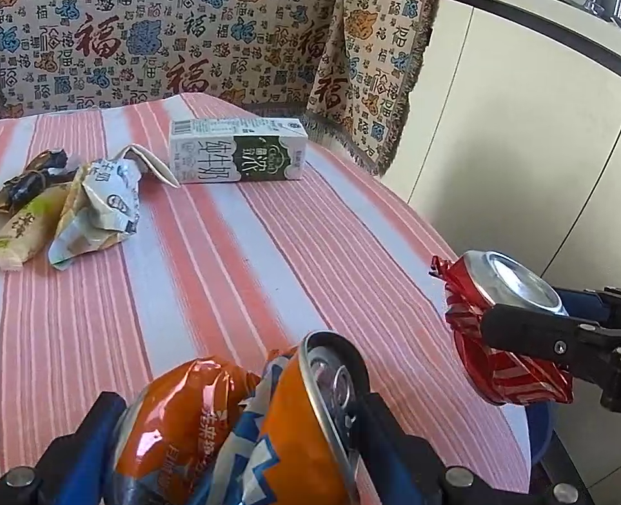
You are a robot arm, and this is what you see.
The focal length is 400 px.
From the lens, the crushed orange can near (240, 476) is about 79 millimetres away.
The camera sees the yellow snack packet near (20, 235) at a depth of 204 millimetres.
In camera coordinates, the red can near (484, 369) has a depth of 171 millimetres.
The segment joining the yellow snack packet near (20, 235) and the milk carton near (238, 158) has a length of 188 millimetres.
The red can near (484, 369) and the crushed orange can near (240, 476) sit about 135 millimetres from each other.
